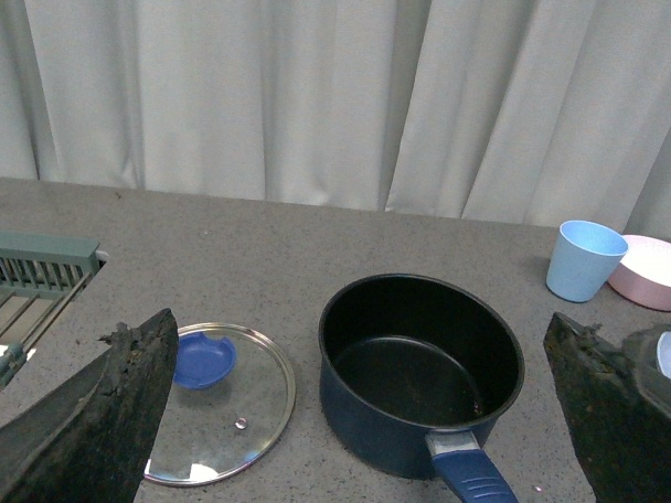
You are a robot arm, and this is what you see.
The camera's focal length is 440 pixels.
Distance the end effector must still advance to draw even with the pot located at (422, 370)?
23.6 centimeters
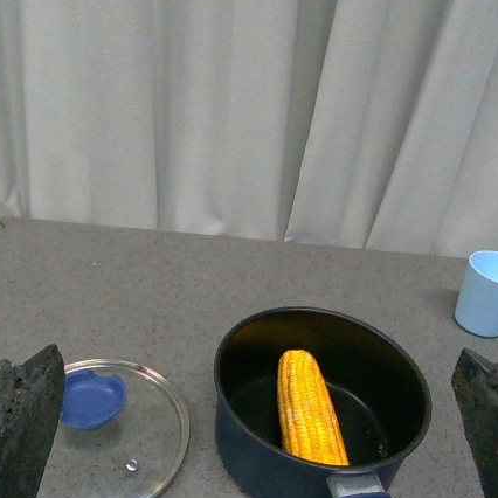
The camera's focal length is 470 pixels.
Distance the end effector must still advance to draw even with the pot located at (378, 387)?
23.6 centimeters
